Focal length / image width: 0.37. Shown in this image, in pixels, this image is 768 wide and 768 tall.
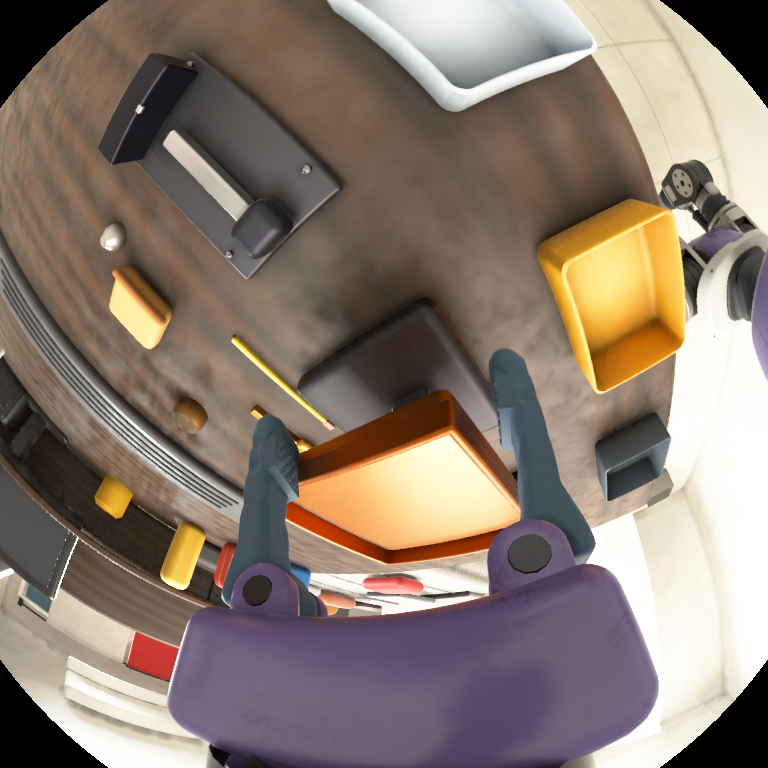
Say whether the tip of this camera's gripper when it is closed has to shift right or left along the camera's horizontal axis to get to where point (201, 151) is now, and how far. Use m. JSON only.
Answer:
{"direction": "left", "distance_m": 0.115}

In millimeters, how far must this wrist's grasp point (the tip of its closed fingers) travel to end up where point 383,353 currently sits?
75

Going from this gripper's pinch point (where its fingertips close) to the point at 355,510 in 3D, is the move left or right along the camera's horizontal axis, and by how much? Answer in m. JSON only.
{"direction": "left", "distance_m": 0.019}

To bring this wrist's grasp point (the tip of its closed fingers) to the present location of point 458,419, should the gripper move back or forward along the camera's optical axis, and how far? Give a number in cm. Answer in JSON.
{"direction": "back", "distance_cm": 3.9}

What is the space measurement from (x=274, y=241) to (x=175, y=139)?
10.8 centimetres

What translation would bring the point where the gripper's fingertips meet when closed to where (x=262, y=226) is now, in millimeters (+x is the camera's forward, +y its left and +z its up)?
(-1, 70, 100)

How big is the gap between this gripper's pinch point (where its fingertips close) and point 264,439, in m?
0.059

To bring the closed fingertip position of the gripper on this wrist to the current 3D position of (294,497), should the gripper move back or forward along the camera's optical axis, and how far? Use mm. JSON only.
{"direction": "back", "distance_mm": 25}

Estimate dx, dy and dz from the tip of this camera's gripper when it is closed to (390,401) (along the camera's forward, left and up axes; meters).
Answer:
(0.098, -0.004, -0.003)

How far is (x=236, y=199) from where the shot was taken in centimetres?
12.8

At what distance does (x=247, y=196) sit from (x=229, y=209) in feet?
0.045

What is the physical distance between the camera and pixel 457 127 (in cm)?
11.8

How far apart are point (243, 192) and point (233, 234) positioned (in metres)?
0.029

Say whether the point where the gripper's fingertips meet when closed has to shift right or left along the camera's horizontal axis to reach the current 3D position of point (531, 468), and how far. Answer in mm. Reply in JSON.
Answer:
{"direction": "right", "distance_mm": 38}

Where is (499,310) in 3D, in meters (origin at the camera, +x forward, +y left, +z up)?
(0.197, -0.087, 0.055)

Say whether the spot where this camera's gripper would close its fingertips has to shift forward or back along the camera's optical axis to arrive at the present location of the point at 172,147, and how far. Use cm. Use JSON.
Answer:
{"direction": "back", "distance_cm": 3.7}

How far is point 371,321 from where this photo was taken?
21.5cm

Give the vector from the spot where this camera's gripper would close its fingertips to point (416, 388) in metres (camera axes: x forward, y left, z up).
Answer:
(0.086, -0.024, 0.008)

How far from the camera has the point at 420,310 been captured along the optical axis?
18.1 centimetres

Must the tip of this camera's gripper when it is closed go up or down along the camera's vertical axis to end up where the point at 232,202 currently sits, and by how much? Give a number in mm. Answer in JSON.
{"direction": "up", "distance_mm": 119}
